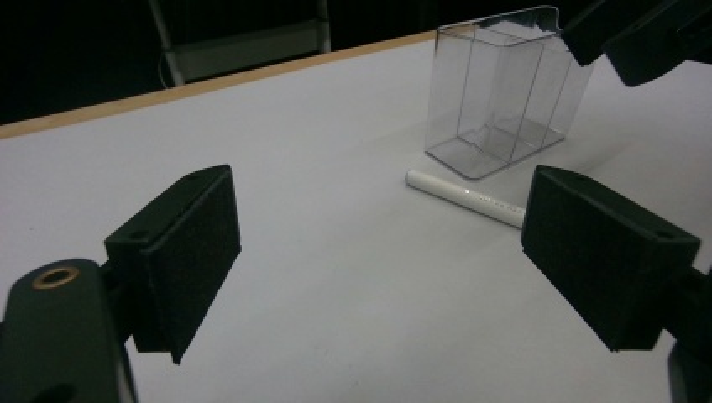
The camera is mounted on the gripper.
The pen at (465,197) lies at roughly 258 millimeters from the camera.
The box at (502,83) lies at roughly 245 millimeters from the camera.
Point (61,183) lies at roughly 299 millimeters from the camera.
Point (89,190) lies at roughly 290 millimeters from the camera.
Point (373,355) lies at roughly 175 millimeters from the camera.
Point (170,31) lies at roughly 1494 millimeters from the camera.
